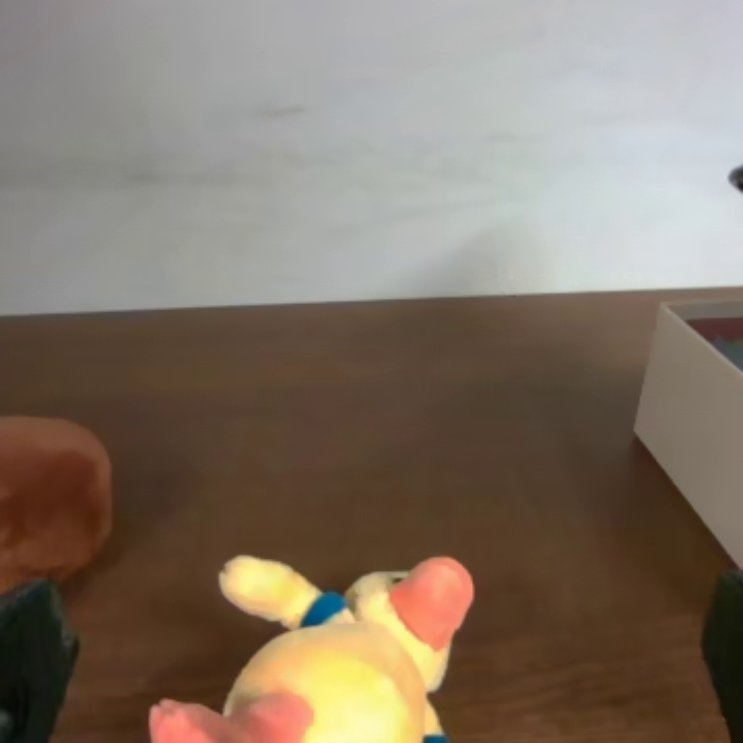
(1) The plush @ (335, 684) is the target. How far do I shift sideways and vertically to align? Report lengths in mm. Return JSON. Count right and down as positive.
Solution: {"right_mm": -17, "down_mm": 103}
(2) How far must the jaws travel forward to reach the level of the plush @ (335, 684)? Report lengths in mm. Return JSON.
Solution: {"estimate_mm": 70}
